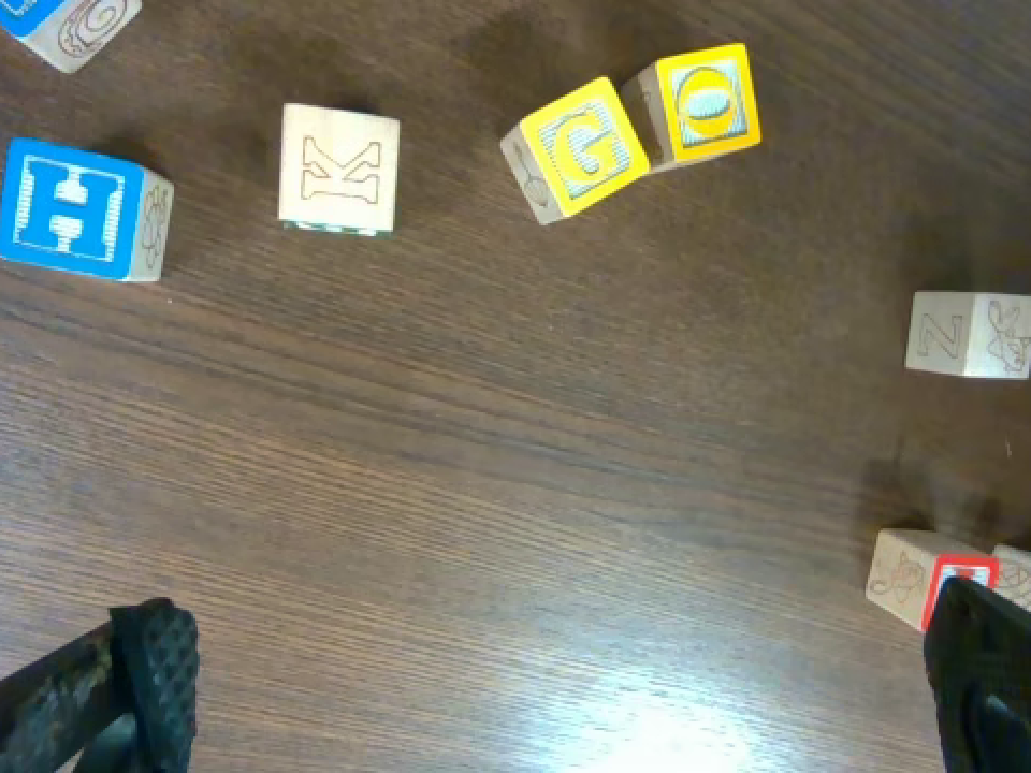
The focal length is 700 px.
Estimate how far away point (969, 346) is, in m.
0.245
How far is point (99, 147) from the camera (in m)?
0.198
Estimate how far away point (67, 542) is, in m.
0.211
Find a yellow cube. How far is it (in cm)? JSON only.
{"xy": [690, 97], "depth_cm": 20.7}
